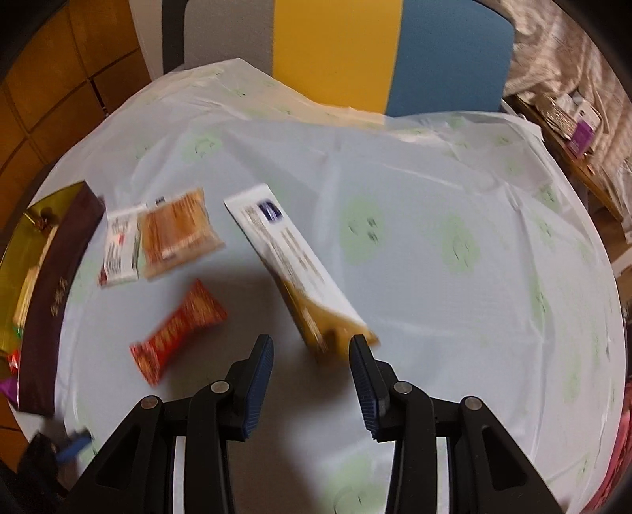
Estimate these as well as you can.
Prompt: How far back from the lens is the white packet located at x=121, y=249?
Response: Somewhere near 7 inches.

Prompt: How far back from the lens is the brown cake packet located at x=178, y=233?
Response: Somewhere near 7 inches.

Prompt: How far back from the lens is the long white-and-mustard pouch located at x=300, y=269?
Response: Somewhere near 8 inches.

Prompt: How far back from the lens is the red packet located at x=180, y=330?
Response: Somewhere near 6 inches.

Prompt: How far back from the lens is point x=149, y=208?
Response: Somewhere near 8 inches.

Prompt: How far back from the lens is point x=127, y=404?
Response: Somewhere near 5 inches.

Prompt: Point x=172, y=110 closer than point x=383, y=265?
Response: Nope

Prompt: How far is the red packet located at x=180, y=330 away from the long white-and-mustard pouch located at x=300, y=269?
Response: My estimate is 4 inches.

